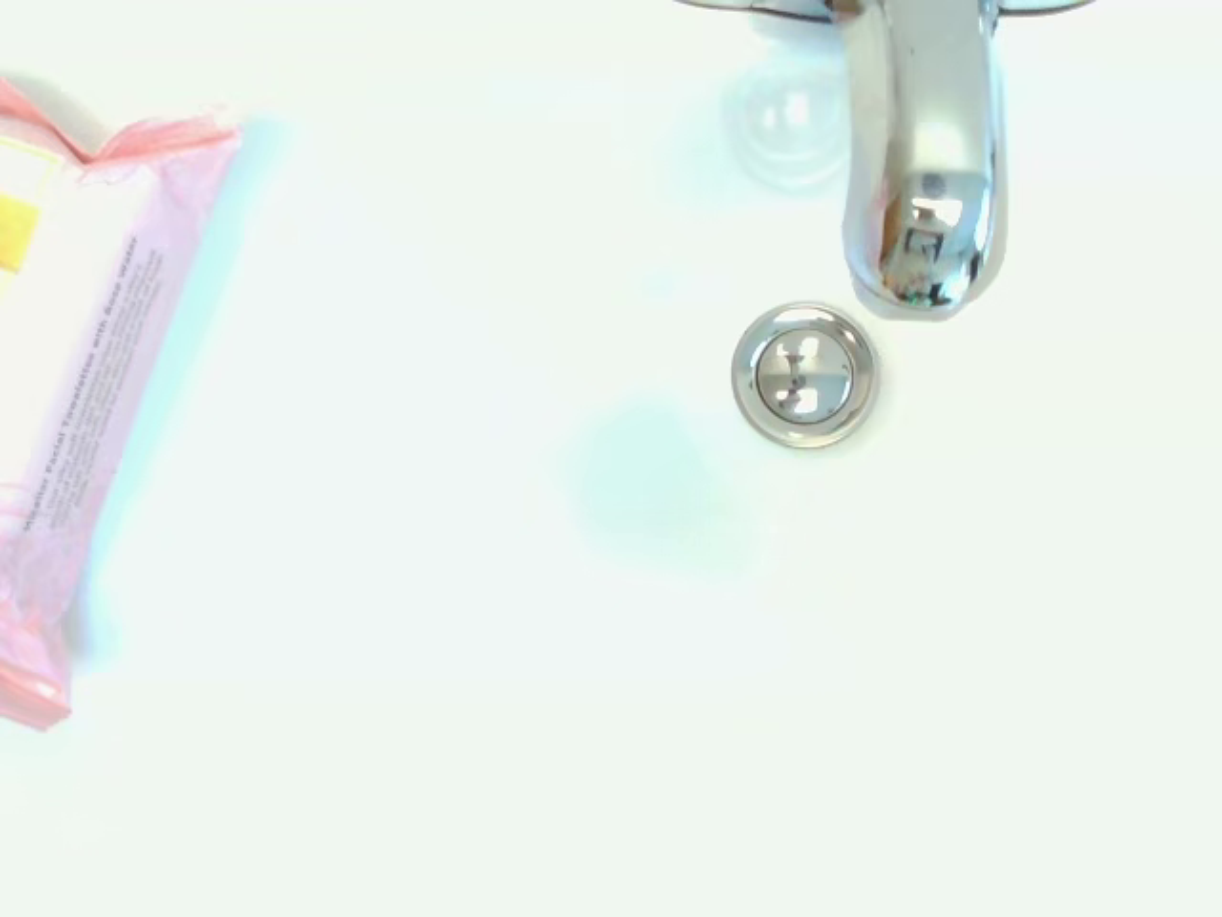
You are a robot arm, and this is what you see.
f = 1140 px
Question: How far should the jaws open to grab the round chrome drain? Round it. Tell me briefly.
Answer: About 0.06m.

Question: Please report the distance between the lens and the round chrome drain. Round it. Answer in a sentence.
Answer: That's 0.48m.

